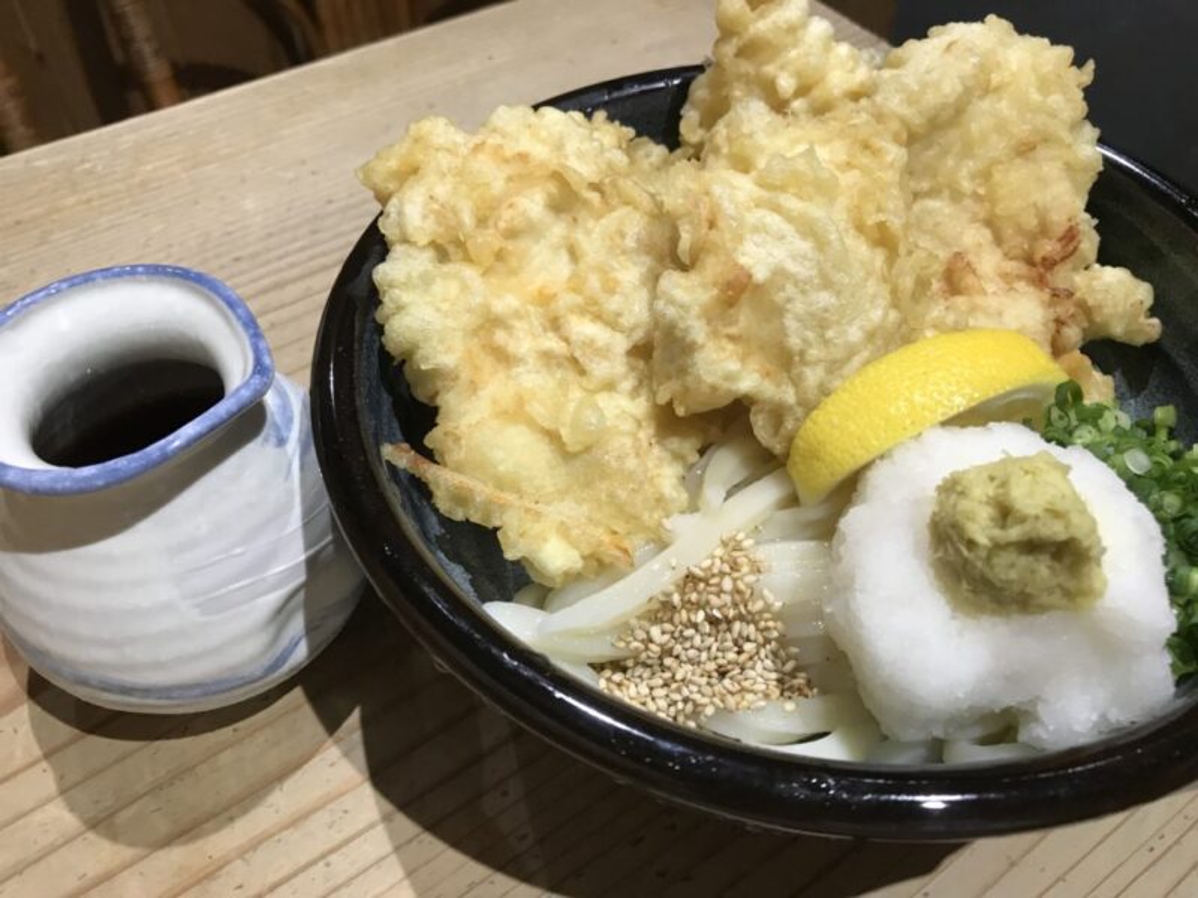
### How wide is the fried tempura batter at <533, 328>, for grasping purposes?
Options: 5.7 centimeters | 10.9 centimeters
5.7 centimeters

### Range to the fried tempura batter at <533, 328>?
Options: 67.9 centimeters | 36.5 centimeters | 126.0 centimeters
36.5 centimeters

